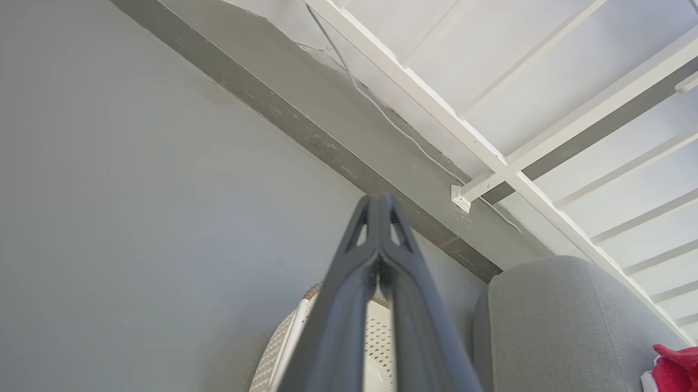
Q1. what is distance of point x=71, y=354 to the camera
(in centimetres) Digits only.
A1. 37

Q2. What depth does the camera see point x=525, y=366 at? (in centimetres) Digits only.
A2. 56

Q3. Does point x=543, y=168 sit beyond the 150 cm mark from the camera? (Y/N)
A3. N

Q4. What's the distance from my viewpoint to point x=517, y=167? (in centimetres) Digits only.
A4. 83

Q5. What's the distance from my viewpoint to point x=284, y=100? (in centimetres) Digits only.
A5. 72

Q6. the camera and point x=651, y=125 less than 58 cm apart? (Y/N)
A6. N

